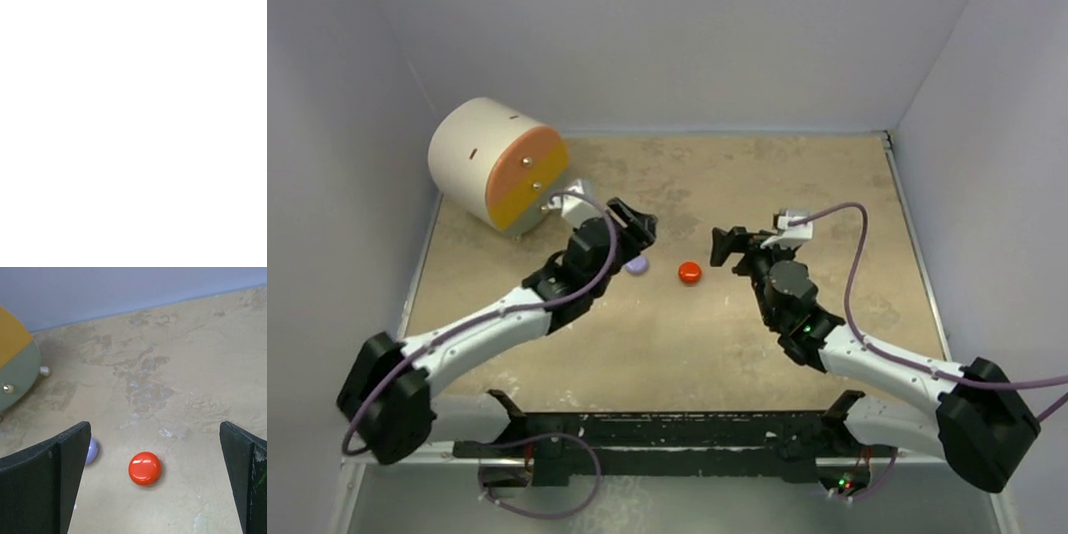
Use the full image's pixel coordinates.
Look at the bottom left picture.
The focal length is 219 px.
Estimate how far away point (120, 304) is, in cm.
59.5
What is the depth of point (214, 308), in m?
0.480
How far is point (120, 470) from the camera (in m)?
0.346
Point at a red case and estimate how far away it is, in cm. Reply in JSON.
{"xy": [144, 469], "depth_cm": 31.0}
